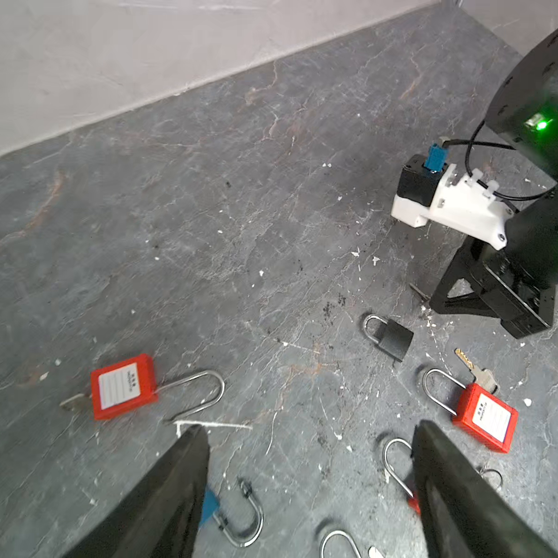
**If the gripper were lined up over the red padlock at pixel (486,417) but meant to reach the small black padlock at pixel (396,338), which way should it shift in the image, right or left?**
left

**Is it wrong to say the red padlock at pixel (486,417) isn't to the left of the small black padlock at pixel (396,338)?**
no

